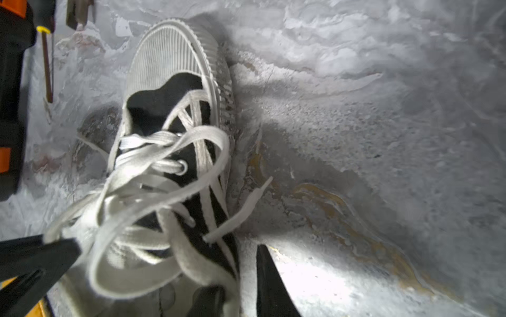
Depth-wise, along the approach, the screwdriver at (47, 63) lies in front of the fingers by 22.5 cm.
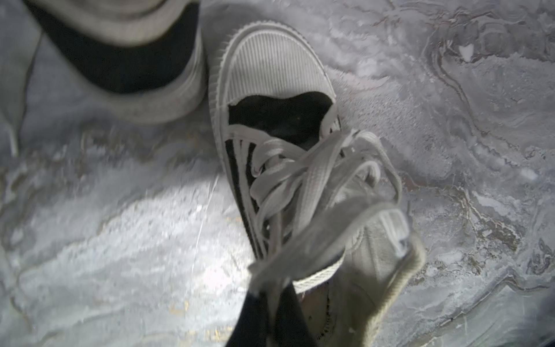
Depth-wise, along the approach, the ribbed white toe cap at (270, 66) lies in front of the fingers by 9.7 cm.
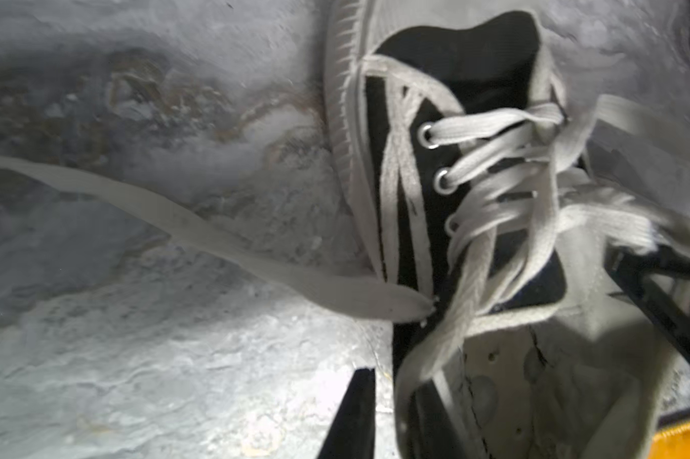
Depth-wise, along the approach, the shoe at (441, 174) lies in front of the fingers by 5.8 cm.
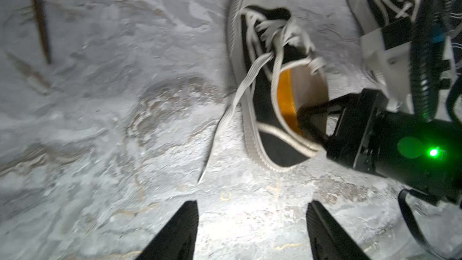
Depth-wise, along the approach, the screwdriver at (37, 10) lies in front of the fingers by 15.0 cm.
